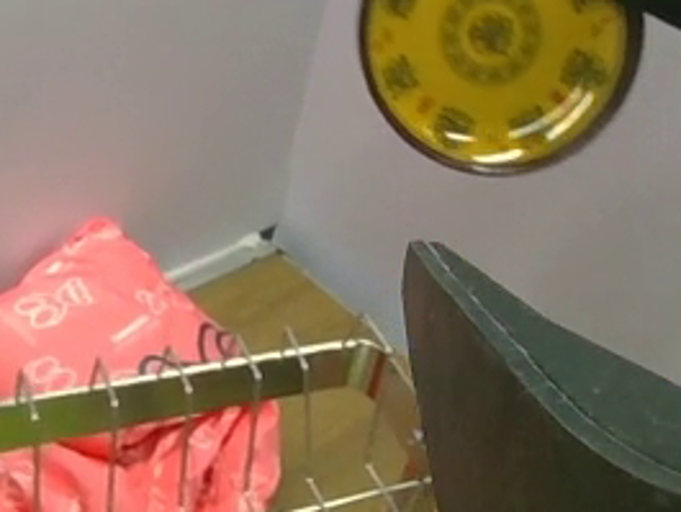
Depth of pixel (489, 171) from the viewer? Approximately 53.5 cm.
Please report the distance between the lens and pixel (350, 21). Estimated at 98.9 cm.
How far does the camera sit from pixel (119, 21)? 81.2 cm.
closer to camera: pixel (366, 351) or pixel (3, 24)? Pixel (366, 351) sits closer.
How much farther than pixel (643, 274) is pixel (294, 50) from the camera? It's 13.4 cm farther away.
